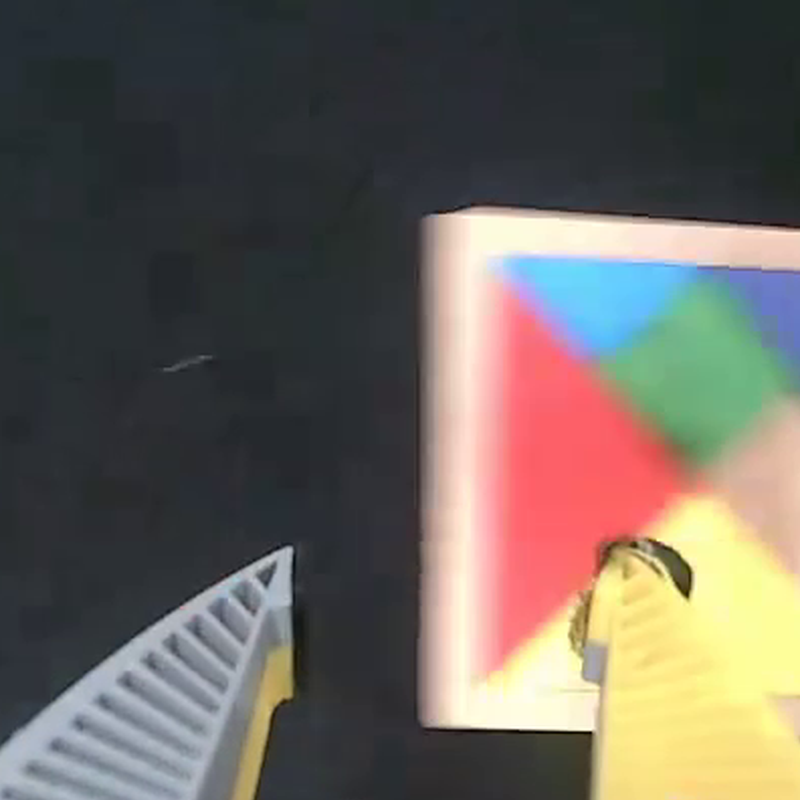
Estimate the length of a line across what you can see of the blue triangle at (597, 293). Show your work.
Actual size ≈ 2.1 cm
Endpoints: (594, 353), (600, 258)
Apparent size = √((600 - 594)² + (353 - 258)²) = 95 px
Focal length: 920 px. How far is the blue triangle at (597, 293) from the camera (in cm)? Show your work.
Depth = focal length × actual size / apparent size = 920 × 2.1 / 95 = 20.3 cm
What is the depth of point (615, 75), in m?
0.21
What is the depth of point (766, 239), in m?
0.21
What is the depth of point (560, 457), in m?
0.21
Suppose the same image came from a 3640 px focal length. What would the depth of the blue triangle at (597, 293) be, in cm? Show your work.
Depth = focal length × actual size / apparent size = 3640 × 2.1 / 95 = 80.5 cm
